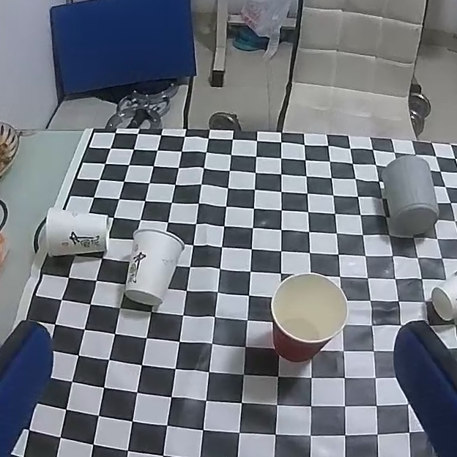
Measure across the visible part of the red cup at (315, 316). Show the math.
Physical size ≈ 8.8 cm
Edge pixels: (272, 319), (346, 315)
Size in the image = √((346 − 272)² + (319 − 315)²) = 74 px
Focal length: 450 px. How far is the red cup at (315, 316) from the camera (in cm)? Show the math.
Depth = focal length × physical size ÷ size in the image = 450 × 8.8 ÷ 74 = 53.5 cm
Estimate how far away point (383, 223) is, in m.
0.720
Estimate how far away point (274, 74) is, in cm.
226.7
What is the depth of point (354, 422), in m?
0.513
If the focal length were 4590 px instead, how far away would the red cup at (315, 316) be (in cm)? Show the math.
Depth = focal length × physical size ÷ size in the image = 4590 × 8.8 ÷ 74 = 545.8 cm
